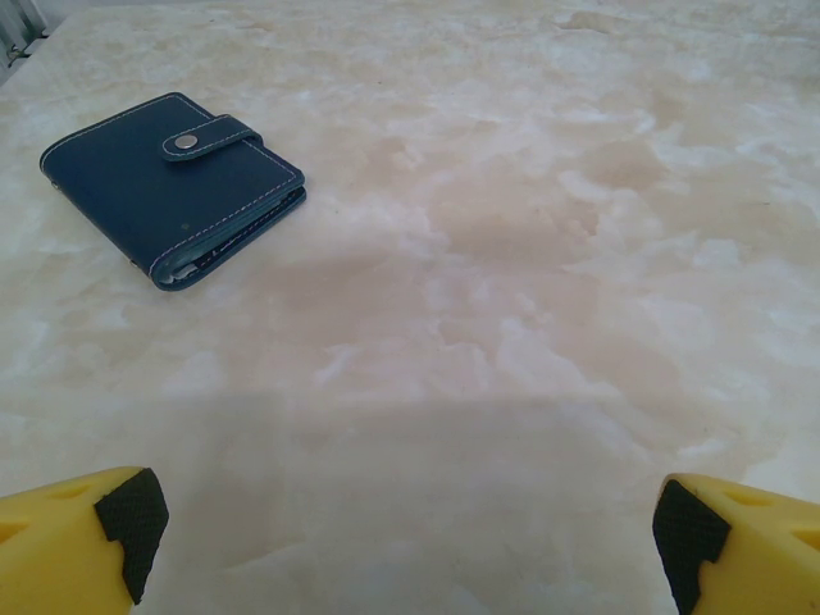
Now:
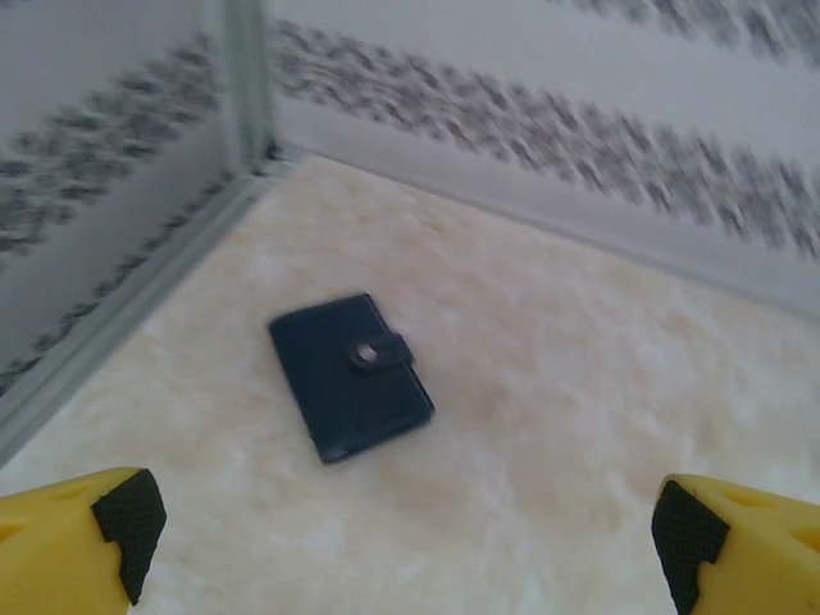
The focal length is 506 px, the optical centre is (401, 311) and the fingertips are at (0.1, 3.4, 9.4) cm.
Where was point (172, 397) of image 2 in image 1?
out of view
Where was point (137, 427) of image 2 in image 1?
out of view
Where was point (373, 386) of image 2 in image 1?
[209, 178]
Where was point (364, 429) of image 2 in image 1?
[206, 224]
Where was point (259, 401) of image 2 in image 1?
[57, 261]
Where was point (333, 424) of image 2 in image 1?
[159, 234]
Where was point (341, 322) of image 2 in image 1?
[145, 127]
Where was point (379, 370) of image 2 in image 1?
[212, 157]
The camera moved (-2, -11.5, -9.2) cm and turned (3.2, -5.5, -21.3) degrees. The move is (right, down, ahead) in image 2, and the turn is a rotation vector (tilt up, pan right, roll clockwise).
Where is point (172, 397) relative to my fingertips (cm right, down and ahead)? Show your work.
In image 1: out of view, so can't triangulate
Estimated depth: about 31.5 cm
Right of the camera: about -14.4 cm
Down from the camera: about 5.4 cm
Offset = (right, down, depth) - fingertips = (-14.4, 5.4, 31.5) - (0.1, 3.4, 9.4) = (-14.5, 2.0, 22.1) cm
Between the fingers? no
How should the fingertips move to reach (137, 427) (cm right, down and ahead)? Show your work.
In image 1: out of view, so can't triangulate
Estimated depth: about 30.1 cm
Right of the camera: about -15.9 cm
Down from the camera: about 6.9 cm
Offset = (right, down, depth) - fingertips = (-15.9, 6.9, 30.1) - (0.1, 3.4, 9.4) = (-16.0, 3.5, 20.7) cm
Between the fingers? no
